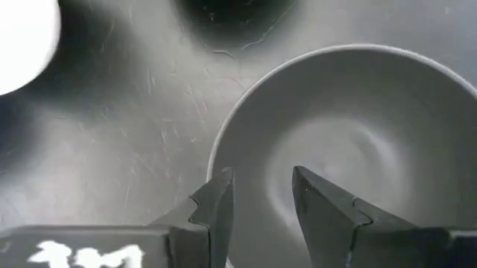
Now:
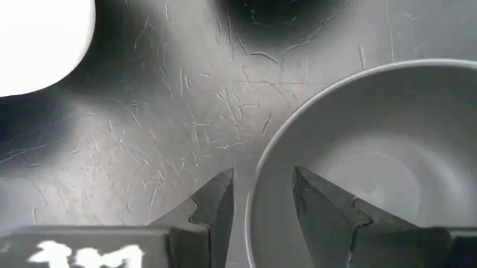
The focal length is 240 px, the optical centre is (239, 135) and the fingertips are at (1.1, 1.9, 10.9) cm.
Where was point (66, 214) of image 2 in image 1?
[37, 218]
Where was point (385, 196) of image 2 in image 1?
[338, 172]
